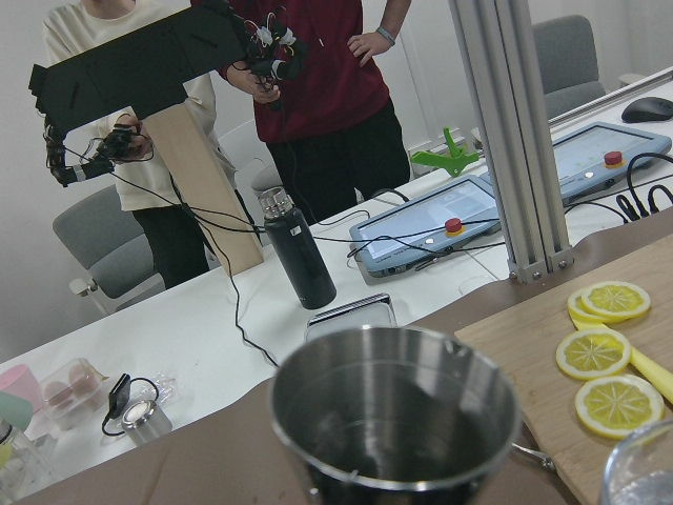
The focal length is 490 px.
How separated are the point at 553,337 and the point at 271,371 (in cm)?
45.9

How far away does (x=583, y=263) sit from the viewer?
0.552m

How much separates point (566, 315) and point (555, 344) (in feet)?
0.141

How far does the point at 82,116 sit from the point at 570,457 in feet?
3.276

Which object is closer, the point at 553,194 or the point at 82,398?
the point at 553,194

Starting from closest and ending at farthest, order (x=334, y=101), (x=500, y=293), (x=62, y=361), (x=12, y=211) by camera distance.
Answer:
(x=500, y=293) < (x=62, y=361) < (x=334, y=101) < (x=12, y=211)

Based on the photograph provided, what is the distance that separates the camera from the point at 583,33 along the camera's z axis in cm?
177.2

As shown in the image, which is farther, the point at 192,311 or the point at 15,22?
the point at 15,22

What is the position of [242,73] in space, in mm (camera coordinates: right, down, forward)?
(-241, -464, 1245)

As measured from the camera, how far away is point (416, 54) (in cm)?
231.6

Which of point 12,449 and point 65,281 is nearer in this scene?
point 12,449

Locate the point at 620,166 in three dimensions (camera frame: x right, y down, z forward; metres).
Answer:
(0.503, -0.157, 0.865)

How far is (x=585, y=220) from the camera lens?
819 millimetres

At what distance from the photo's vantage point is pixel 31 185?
2.157m

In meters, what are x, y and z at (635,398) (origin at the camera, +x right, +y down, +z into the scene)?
(0.225, 0.108, 0.366)

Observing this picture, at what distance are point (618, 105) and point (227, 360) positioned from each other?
1076mm

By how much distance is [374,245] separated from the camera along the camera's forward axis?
37.37 inches

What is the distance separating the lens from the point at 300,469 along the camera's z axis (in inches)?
9.28

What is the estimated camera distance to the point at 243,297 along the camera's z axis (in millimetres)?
1042

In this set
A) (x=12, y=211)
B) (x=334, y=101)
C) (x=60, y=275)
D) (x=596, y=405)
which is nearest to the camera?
(x=596, y=405)

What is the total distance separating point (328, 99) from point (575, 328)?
1.070 meters

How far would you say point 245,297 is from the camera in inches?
40.85

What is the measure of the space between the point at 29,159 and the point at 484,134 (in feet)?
7.283
